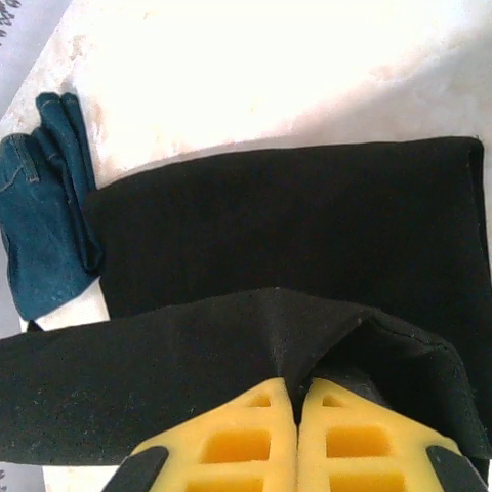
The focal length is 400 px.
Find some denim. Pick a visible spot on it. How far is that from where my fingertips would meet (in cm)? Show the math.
Where the fingertips would meet: at (295, 402), depth ≈ 9.3 cm
Denim: at (36, 187), depth ≈ 46.4 cm
Ahead = object depth - fingertip depth = 46.4 - 9.3 = 37.1 cm
Right of the fingertips ≈ -29.8 cm
Down from the fingertips ≈ -10.9 cm
Distance = √(ahead² + right² + down²) = √(37.1² + (-29.8)² + (-10.9)²) = 48.8 cm
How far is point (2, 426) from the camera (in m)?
0.180
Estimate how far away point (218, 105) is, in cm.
31.6
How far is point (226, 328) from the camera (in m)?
0.145
